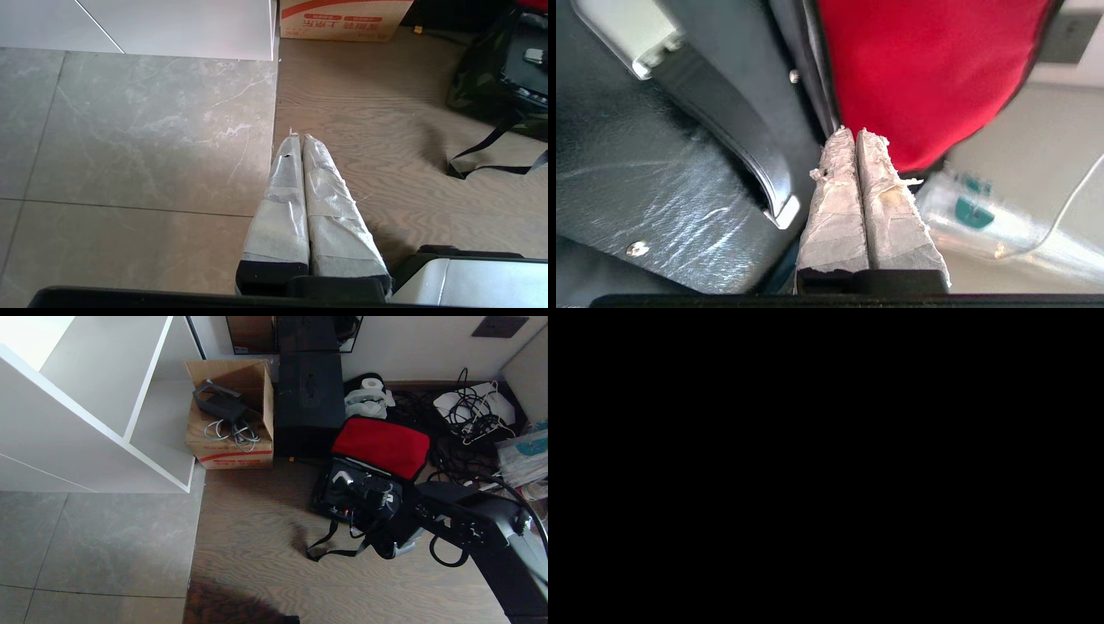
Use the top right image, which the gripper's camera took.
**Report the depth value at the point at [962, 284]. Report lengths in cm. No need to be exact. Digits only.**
66

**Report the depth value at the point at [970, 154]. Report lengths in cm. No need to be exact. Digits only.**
79

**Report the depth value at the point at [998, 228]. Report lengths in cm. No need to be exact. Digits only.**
54

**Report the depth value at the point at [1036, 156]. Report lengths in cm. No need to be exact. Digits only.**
70

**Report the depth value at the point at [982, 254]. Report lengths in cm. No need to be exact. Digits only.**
56

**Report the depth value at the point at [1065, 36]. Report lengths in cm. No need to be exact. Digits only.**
65

